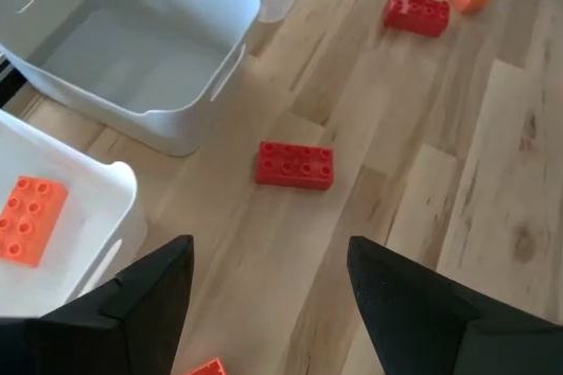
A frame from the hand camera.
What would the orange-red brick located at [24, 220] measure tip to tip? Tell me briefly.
About 6.2 cm, I think.
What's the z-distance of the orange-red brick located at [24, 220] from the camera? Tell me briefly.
24.5 cm, roughly.
